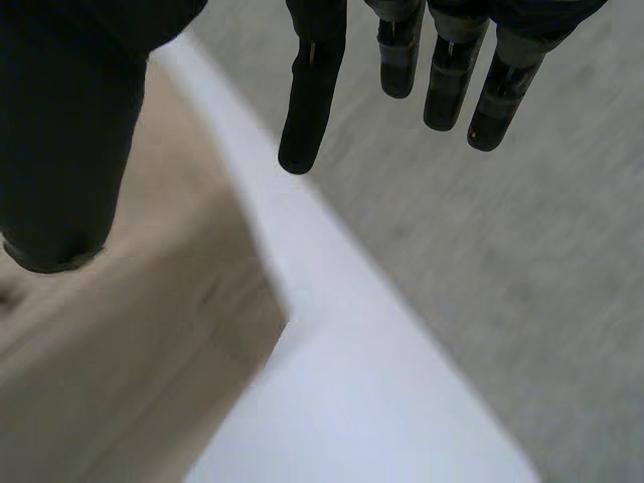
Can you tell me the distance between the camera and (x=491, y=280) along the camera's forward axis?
59.7 cm

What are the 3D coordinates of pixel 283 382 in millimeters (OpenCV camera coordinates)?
(-32, 133, 365)

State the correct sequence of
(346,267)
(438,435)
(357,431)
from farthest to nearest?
(346,267)
(438,435)
(357,431)

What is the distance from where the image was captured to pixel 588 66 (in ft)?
1.653

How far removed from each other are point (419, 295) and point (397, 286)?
1.46 inches

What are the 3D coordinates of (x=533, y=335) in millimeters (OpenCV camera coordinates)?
(318, 144, 582)

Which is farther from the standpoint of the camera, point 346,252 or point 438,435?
point 346,252

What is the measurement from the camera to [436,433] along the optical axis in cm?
48.7

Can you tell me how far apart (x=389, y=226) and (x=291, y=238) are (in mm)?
189

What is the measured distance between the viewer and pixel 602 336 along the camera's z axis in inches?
21.39

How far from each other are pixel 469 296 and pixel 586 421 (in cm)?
23.7

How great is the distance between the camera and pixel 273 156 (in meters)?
0.693

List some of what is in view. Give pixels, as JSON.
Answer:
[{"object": "tan cloth", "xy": [141, 332]}]

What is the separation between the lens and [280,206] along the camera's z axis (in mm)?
587

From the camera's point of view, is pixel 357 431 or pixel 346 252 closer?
pixel 357 431

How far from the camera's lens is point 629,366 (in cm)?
53.5

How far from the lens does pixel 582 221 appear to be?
0.533 metres

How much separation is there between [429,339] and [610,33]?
0.488 metres
